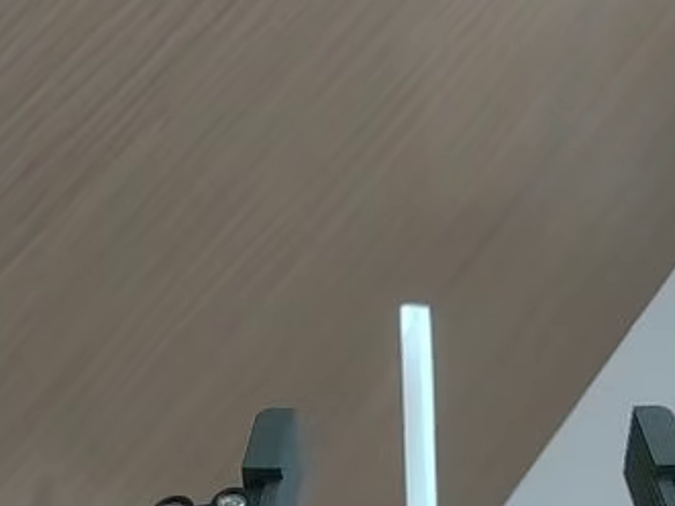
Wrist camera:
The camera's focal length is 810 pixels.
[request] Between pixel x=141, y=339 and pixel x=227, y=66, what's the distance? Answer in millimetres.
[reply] 116 millimeters
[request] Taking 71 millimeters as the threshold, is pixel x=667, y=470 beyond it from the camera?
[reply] Yes
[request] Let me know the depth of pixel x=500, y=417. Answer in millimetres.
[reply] 608 millimeters
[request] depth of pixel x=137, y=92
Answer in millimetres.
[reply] 293 millimeters
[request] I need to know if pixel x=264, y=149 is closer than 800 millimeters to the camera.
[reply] Yes
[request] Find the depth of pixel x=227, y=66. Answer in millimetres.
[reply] 312 millimeters
